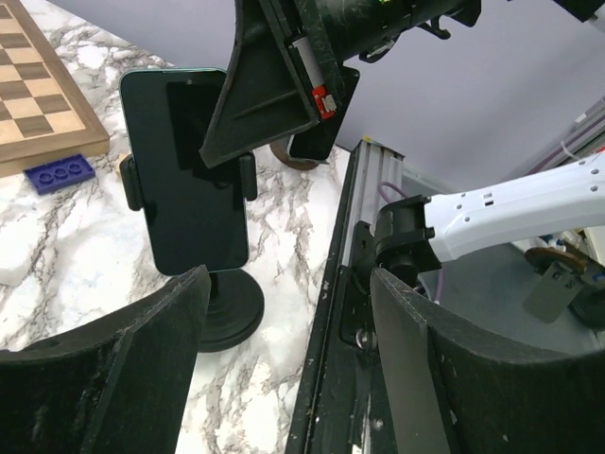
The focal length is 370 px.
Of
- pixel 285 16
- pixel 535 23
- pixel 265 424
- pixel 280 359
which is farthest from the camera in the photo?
pixel 535 23

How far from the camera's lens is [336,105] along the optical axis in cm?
22.4

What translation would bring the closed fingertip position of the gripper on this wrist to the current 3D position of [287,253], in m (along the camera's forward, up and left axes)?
(0.352, -0.012, 0.017)

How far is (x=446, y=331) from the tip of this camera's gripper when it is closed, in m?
0.076

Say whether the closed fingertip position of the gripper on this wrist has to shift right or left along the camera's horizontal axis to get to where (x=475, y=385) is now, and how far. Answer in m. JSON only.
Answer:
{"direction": "right", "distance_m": 0.034}

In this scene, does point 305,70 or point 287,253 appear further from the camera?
point 287,253

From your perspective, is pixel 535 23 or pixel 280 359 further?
pixel 535 23

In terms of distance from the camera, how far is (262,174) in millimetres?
560

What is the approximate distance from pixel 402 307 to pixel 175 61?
26.70 inches

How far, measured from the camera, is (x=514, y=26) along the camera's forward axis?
0.517m

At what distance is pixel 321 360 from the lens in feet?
1.444

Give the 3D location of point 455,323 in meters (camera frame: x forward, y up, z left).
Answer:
(0.090, -0.022, -0.037)

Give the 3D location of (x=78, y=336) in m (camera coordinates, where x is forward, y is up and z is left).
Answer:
(0.081, -0.023, 0.050)

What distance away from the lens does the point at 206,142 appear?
0.241 m

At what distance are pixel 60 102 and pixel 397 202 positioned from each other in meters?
0.433

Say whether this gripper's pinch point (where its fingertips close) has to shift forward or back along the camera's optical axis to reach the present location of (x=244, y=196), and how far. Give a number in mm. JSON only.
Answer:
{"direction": "forward", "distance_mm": 124}

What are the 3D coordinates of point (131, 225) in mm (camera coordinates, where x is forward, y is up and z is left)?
(434, 7, 204)

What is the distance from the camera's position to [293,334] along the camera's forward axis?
1.451ft

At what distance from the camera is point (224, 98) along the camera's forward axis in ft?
0.739

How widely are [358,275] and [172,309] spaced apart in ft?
1.347

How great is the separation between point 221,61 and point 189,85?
1.496 feet

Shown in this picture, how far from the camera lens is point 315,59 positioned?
0.691ft

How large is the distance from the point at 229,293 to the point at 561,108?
0.591 meters

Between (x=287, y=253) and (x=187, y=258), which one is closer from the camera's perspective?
(x=187, y=258)

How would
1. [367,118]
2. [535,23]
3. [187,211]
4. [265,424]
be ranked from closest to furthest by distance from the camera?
[187,211], [265,424], [535,23], [367,118]

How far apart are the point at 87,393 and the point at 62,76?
54.6 cm

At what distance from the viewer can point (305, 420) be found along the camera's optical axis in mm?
396
